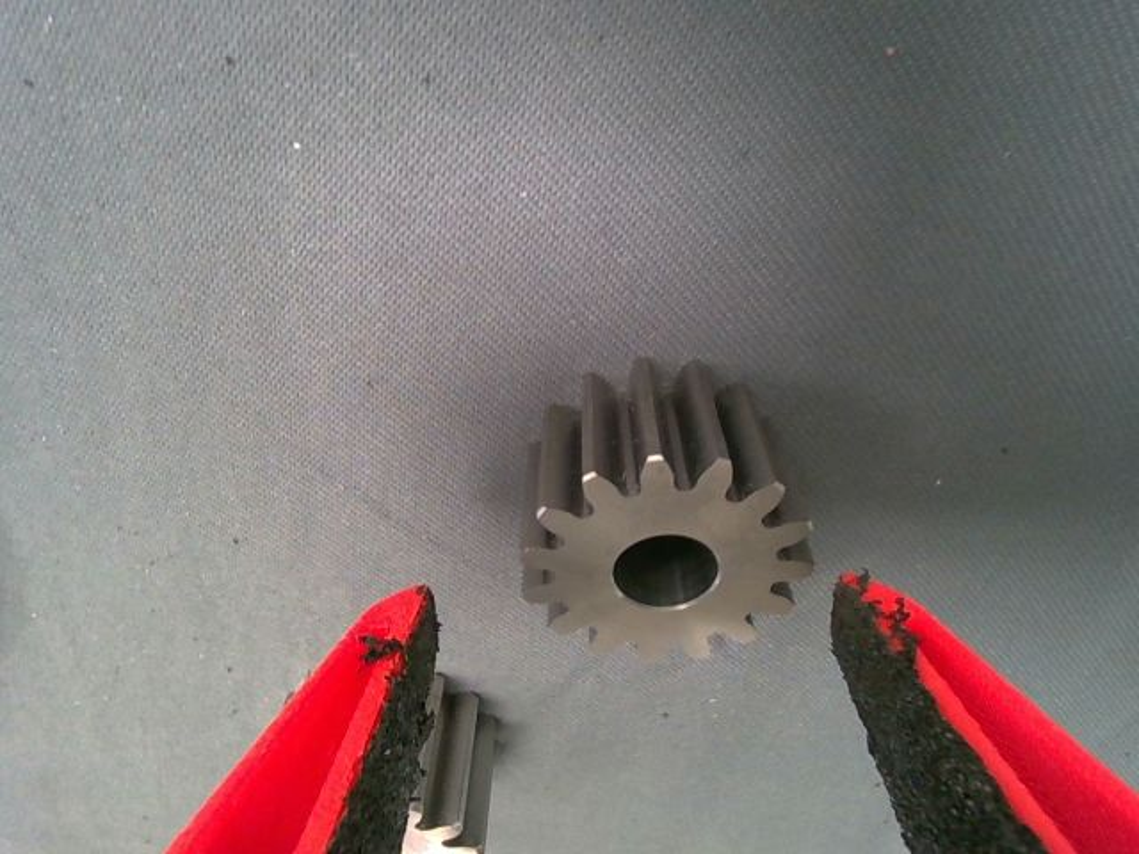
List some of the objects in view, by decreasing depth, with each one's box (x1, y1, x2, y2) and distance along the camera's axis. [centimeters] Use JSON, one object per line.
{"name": "metal gear", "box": [402, 674, 498, 854], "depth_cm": 13.9}
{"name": "metal gear", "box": [521, 359, 813, 660], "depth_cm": 9.5}

